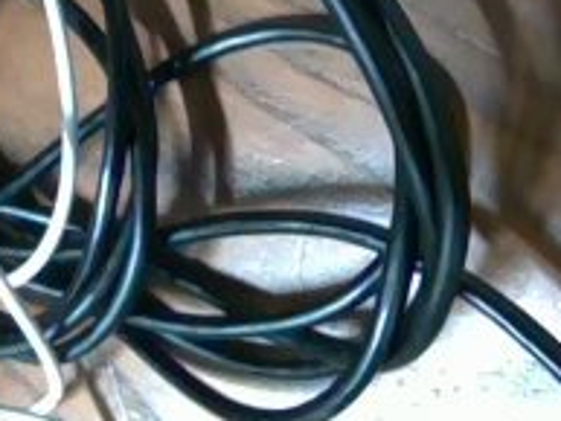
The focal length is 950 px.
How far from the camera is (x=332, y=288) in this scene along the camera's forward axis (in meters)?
0.183

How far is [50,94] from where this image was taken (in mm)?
210

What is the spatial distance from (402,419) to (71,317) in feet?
0.216

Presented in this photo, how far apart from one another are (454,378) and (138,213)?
65 mm

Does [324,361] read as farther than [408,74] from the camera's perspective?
Yes

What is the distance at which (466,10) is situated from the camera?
0.167 m

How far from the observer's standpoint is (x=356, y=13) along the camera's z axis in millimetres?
137

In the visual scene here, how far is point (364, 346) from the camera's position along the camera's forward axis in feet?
0.489

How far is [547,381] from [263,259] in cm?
5.7

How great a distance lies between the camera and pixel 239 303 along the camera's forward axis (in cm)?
19.3

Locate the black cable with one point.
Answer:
(417,169)

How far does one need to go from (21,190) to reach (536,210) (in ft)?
0.346

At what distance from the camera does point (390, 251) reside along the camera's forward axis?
0.146 meters

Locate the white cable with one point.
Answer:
(68, 88)

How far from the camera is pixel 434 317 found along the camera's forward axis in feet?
0.485

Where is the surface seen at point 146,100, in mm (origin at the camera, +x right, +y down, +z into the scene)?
(-26, -22, 181)

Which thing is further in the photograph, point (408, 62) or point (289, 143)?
point (289, 143)

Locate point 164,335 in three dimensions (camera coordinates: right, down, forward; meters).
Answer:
(-0.024, 0.025, 0.194)
